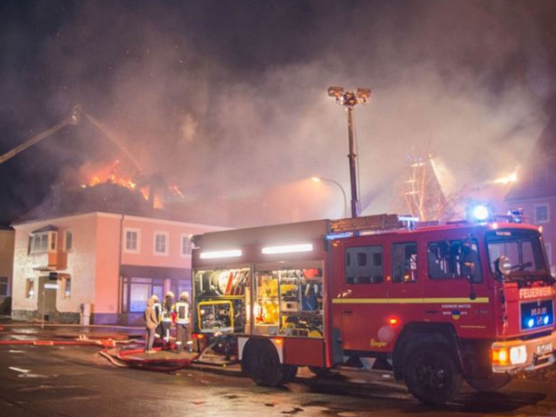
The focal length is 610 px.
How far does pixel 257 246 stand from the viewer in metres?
12.0

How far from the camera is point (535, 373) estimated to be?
11.4 meters

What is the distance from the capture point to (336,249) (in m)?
10.7

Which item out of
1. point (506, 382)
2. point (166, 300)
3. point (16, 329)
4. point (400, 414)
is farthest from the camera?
point (16, 329)

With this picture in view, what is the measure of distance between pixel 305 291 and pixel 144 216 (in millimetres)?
27889

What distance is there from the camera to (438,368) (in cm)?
912

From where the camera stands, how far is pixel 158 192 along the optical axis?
49.3 m

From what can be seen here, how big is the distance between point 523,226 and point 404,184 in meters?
24.1

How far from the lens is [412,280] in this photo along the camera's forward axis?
9.62m

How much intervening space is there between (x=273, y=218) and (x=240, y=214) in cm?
537

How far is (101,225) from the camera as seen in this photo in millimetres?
35420

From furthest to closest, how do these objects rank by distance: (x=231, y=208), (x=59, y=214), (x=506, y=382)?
(x=231, y=208), (x=59, y=214), (x=506, y=382)

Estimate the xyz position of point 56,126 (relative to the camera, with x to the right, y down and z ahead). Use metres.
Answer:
(-11.15, -4.12, 30.86)

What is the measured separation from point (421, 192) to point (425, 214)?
1.21 metres

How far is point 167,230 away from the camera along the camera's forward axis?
39.0 m

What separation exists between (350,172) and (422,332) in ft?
26.7

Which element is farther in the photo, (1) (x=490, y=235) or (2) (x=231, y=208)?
(2) (x=231, y=208)

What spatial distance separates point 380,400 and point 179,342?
8077mm

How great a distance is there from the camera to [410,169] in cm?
3182

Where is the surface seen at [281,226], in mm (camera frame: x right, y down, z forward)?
(76, 345, 11632)

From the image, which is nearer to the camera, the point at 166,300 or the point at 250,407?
the point at 250,407

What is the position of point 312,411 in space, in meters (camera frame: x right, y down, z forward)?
(0.50, 2.93, 8.84)

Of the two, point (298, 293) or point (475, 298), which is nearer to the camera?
point (475, 298)
